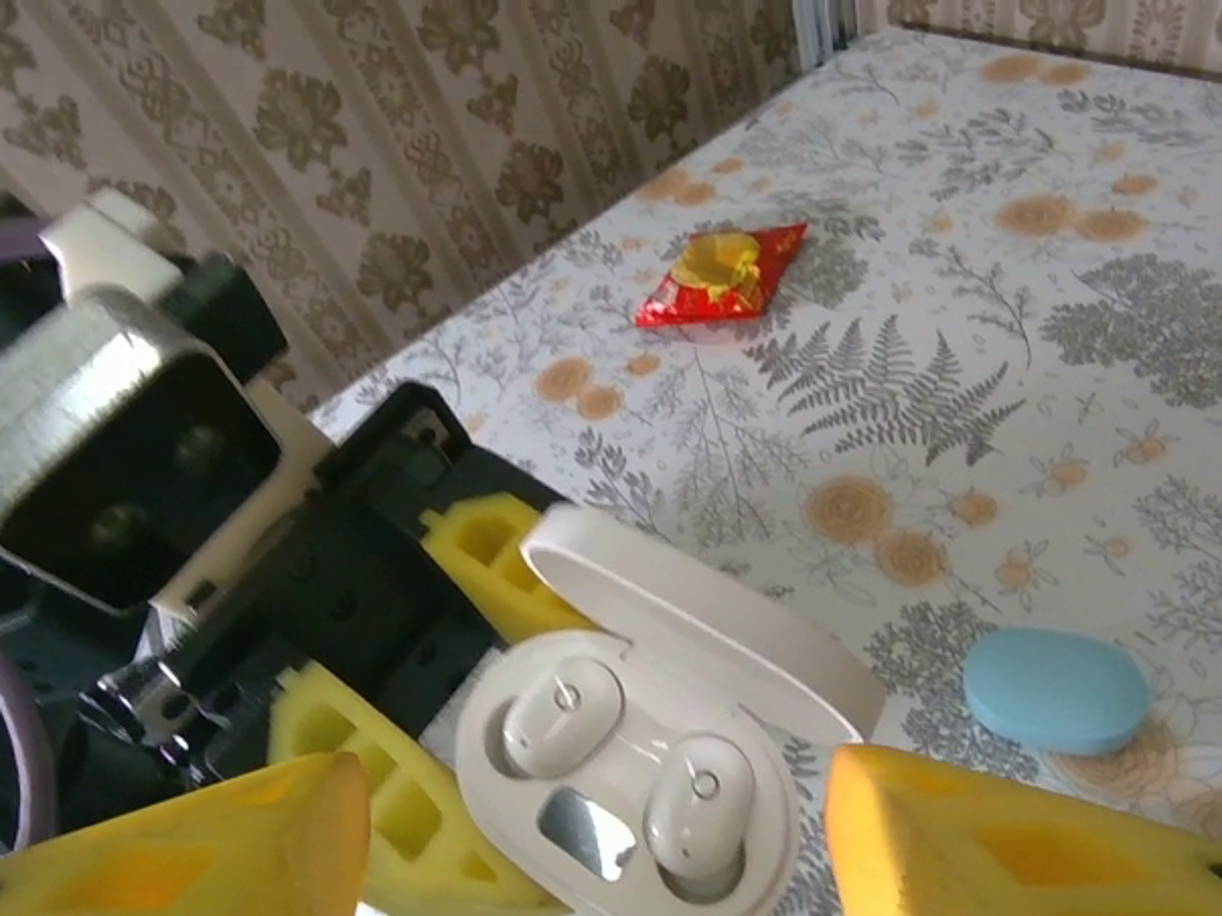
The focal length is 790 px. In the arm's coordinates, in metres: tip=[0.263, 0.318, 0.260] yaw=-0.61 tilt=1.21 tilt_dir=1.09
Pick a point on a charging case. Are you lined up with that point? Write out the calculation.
Charging case: at (758, 657)
Going straight down, the gripper lands at: (668, 868)
Offset right in the picture ≈ 0.021 m
Offset up in the picture ≈ 0.016 m
Picture right, in the arm's axes = (cos(yaw), sin(yaw)) = (cos(-0.61), sin(-0.61)) = (0.820, -0.573)
Picture up, in the arm's axes = (-sin(yaw), cos(yaw)) = (0.573, 0.820)
Move = offset right × picture right + offset up × picture up = 0.021 × (0.820, -0.573) + 0.016 × (0.573, 0.820) = (0.026, 0.001) m
Goal = tip + move = (0.263, 0.318) + (0.026, 0.001) = (0.289, 0.319) m
Distance to move = √(0.026² + 0.001²) = 0.026 m
Lined up (within 0.02 m)? 0.026 ≥ 0.02, so no
